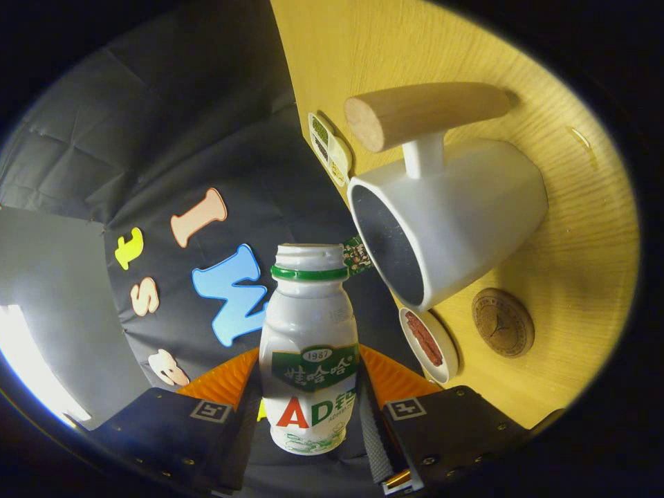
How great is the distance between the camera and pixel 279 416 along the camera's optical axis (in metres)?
0.091

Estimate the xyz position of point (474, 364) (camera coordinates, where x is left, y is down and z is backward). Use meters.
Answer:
(-0.239, 0.210, -0.268)

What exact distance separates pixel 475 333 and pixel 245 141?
3.644 feet

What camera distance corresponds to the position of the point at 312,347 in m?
0.092

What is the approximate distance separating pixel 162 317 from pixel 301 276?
1.042 meters

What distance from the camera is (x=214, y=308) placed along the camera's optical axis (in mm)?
756

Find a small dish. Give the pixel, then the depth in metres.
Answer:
(429, 344), 0.380 metres

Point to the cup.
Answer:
[458,214]

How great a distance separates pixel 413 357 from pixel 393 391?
76.4 cm

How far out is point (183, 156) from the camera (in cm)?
78.5

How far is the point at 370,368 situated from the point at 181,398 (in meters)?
0.093

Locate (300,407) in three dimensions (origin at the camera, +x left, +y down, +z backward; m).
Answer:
(0.014, 0.092, -0.088)

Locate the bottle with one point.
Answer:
[309, 346]

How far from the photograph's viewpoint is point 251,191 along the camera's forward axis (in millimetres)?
832

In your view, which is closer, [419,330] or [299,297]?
[299,297]

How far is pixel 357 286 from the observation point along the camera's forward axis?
750 mm

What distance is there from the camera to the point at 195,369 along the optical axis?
0.708 meters

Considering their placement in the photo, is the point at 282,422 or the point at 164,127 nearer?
the point at 282,422

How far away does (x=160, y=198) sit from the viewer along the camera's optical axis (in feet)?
2.791

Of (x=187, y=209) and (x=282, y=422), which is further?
(x=187, y=209)

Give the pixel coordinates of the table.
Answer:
(583, 262)
